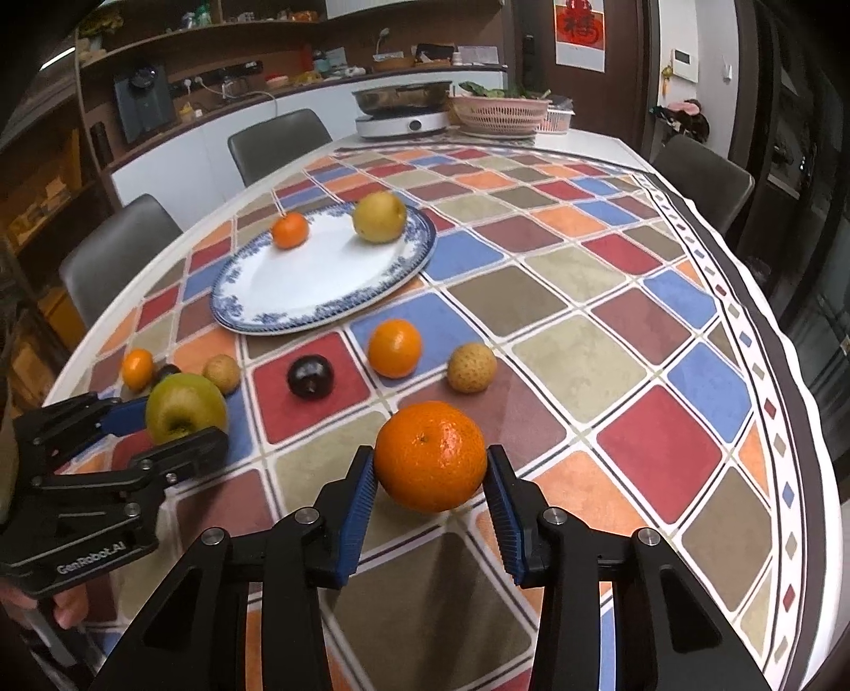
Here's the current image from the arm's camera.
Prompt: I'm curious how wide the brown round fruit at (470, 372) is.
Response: around 2.5 cm

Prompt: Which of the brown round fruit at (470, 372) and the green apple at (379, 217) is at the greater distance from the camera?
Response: the green apple

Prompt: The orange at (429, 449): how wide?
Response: around 3.8 cm

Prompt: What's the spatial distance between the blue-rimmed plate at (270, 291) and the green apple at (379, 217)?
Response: around 11.4 cm

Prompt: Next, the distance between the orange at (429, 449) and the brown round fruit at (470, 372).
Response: around 6.9 cm

